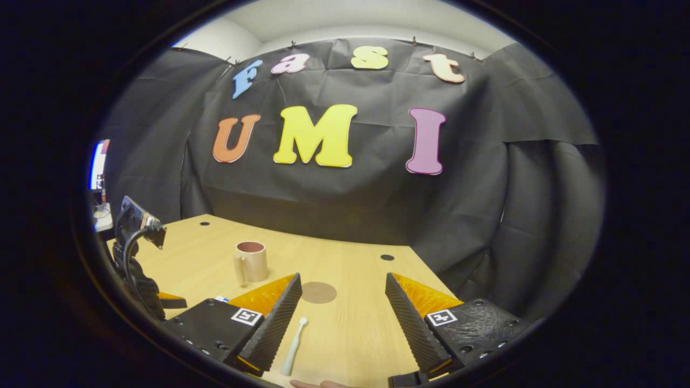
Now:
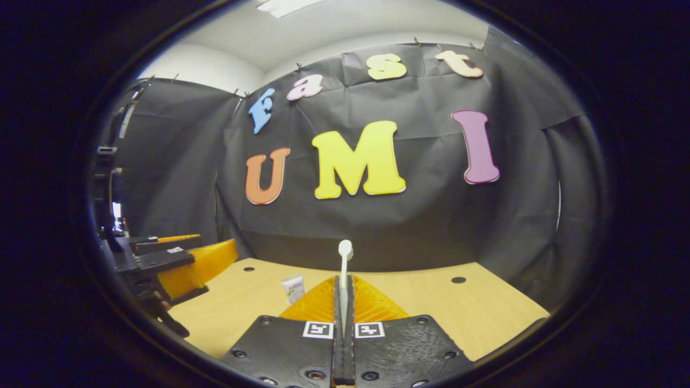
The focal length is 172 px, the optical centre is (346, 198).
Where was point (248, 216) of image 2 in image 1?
[211, 173]
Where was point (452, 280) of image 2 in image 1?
[381, 256]
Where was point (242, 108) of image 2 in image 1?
[229, 74]
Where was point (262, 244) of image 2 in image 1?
[220, 199]
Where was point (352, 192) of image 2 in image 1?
[305, 160]
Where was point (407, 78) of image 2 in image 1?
[384, 71]
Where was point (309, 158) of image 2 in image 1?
[275, 126]
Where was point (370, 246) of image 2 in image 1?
[313, 211]
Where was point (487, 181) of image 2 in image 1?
[428, 173]
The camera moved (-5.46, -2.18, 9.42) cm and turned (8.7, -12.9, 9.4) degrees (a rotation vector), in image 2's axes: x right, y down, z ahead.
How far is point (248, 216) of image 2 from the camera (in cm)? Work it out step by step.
In image 1: (211, 173)
Lens distortion: too large to triangulate
Depth by eye ~ 86.3 cm
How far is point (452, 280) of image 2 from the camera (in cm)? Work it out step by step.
In image 1: (381, 256)
Lens distortion: too large to triangulate
Depth by eye ~ 45.4 cm
